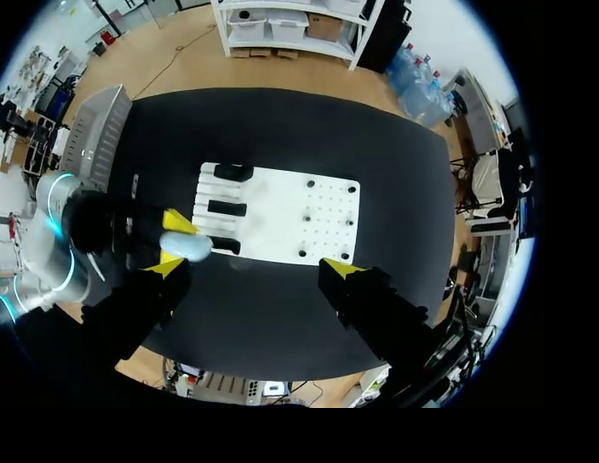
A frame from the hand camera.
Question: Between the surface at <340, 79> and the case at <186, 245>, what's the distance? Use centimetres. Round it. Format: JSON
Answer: {"result_cm": 163}

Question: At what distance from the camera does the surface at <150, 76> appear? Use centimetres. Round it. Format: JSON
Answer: {"result_cm": 127}

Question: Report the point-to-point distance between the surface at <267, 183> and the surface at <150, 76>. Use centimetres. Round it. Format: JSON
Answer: {"result_cm": 196}

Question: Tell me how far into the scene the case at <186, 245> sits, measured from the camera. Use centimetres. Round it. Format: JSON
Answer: {"result_cm": 16}

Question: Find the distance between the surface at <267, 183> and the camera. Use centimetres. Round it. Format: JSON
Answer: {"result_cm": 31}

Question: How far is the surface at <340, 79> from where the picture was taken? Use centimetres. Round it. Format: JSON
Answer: {"result_cm": 117}

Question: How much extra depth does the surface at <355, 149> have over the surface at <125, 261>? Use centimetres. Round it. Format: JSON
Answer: {"result_cm": 15}

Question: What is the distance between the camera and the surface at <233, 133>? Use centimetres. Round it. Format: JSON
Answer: {"result_cm": 33}

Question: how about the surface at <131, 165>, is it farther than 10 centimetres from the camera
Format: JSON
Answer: {"result": true}

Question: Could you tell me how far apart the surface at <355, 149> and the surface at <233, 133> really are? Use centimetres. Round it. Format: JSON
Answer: {"result_cm": 24}

